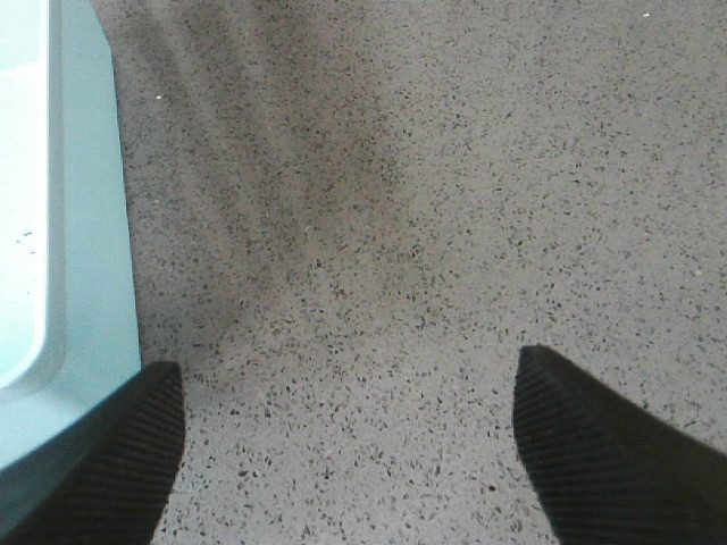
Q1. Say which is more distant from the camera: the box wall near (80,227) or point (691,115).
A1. Point (691,115) is further away.

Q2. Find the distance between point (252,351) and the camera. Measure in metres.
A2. Looks like 0.28m.

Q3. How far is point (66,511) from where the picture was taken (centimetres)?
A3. I'd say 7cm.

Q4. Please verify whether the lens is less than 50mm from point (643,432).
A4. No.

